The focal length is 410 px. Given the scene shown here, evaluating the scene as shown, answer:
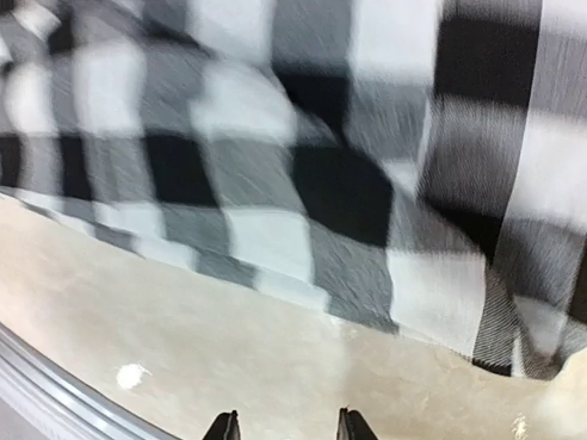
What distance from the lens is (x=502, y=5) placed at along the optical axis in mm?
126

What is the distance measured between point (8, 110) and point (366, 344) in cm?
26.0

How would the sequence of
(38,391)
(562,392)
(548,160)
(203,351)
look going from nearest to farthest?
(548,160), (562,392), (203,351), (38,391)

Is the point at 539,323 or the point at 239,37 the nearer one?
the point at 539,323

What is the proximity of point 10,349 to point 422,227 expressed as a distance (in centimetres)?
40.8

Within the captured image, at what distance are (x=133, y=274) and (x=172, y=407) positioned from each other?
102 millimetres

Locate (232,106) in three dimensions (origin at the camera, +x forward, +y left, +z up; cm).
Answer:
(15.9, 2.5, 4.6)

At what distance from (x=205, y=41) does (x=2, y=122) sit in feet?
0.540

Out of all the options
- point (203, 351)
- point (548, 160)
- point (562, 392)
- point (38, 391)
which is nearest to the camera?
point (548, 160)

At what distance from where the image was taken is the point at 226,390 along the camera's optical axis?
0.234 m

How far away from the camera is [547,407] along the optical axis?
0.552 ft

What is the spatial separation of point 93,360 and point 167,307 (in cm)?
10.7

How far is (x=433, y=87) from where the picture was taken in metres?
0.146

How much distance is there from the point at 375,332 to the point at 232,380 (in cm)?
9.6

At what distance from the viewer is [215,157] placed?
0.570ft

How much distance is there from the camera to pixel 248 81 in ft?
0.498

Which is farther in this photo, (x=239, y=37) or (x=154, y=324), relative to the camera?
(x=154, y=324)

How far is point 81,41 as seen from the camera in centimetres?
17.2

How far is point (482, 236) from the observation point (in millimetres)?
151

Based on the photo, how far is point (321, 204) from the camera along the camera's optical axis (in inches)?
6.23

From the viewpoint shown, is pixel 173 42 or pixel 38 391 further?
pixel 38 391

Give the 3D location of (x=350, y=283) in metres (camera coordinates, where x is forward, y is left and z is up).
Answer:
(0.171, -0.024, -0.027)

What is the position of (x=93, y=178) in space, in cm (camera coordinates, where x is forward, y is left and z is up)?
(20.3, 10.9, 2.3)
